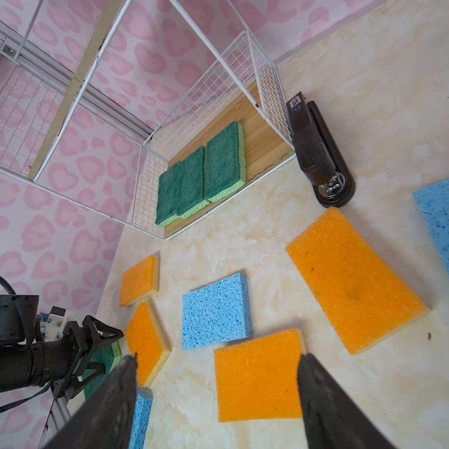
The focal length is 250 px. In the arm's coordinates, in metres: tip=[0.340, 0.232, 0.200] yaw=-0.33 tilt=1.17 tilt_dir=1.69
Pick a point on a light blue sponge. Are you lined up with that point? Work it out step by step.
Light blue sponge: at (216, 307)
Spot straight below the gripper: (374, 373)
Gap right in the picture ~ -0.170 m
Gap up in the picture ~ 0.075 m
Picture right, in the arm's axes = (cos(yaw), sin(yaw)) = (cos(-0.33), sin(-0.33)) = (0.946, -0.324)
Picture up, in the arm's axes = (-sin(yaw), cos(yaw)) = (0.324, 0.946)
Move = gap right * picture right + gap up * picture up = -0.170 * (0.946, -0.324) + 0.075 * (0.324, 0.946) = (-0.137, 0.126) m
New position = tip + move = (0.340, 0.232) + (-0.137, 0.126) = (0.203, 0.358) m
Distance to move = sqrt((-0.137)**2 + 0.126**2) = 0.186 m
Lined up (within 0.02 m)? 0.186 >= 0.02, so no
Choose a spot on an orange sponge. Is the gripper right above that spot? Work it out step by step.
Orange sponge: at (368, 301)
Spot straight below the gripper: (374, 373)
Gap right in the picture ~ 0.016 m (as if seen from straight overhead; perspective puts the point's pixel left of the landing spot)
Gap up in the picture ~ 0.050 m
Picture right, in the arm's axes = (cos(yaw), sin(yaw)) = (cos(-0.33), sin(-0.33)) = (0.946, -0.324)
Picture up, in the arm's axes = (-sin(yaw), cos(yaw)) = (0.324, 0.946)
Move = gap right * picture right + gap up * picture up = 0.016 * (0.946, -0.324) + 0.050 * (0.324, 0.946) = (0.031, 0.042) m
New position = tip + move = (0.340, 0.232) + (0.031, 0.042) = (0.371, 0.274) m
Distance to move = sqrt(0.031**2 + 0.042**2) = 0.052 m
Lined up (within 0.02 m)? 0.052 >= 0.02, so no
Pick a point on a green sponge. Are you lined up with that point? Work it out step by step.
Green sponge: at (226, 167)
Spot straight below the gripper: (374, 373)
Gap right in the picture ~ -0.122 m
Gap up in the picture ~ 0.264 m
Picture right, in the arm's axes = (cos(yaw), sin(yaw)) = (cos(-0.33), sin(-0.33)) = (0.946, -0.324)
Picture up, in the arm's axes = (-sin(yaw), cos(yaw)) = (0.324, 0.946)
Move = gap right * picture right + gap up * picture up = -0.122 * (0.946, -0.324) + 0.264 * (0.324, 0.946) = (-0.030, 0.289) m
New position = tip + move = (0.340, 0.232) + (-0.030, 0.289) = (0.310, 0.521) m
Distance to move = sqrt((-0.030)**2 + 0.289**2) = 0.291 m
Lined up (within 0.02 m)? 0.291 >= 0.02, so no
